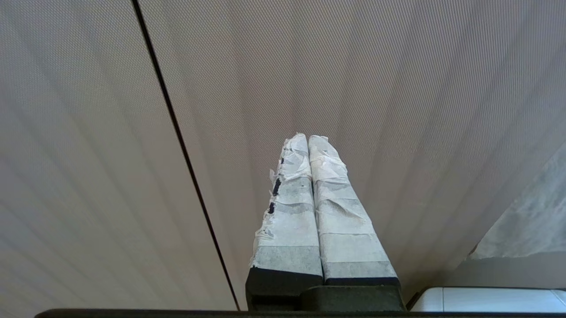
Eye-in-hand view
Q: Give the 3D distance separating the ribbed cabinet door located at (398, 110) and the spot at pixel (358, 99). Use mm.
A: 43
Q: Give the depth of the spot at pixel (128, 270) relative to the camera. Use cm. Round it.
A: 45
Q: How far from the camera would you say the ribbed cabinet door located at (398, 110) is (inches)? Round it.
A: 11
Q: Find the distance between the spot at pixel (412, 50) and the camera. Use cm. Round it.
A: 24
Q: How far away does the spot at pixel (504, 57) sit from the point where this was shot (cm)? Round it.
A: 24
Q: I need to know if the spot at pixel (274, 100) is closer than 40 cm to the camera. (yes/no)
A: Yes.
